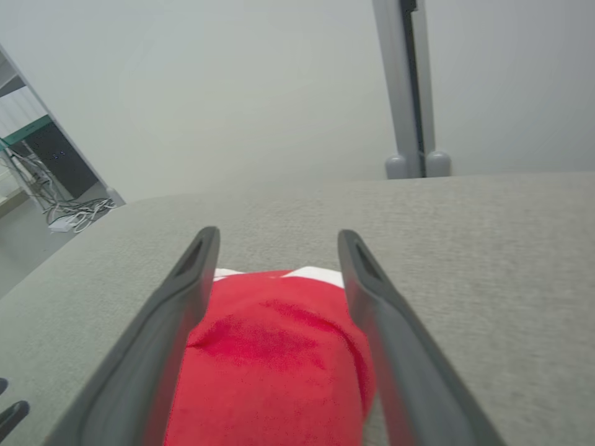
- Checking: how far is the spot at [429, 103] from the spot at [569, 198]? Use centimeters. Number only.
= 32.5
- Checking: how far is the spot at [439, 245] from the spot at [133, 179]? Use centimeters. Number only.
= 96.7
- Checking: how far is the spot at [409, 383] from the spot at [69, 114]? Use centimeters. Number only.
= 109.4
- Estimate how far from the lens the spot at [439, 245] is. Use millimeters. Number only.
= 222
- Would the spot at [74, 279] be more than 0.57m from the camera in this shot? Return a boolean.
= false
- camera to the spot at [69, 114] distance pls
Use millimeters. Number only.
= 837
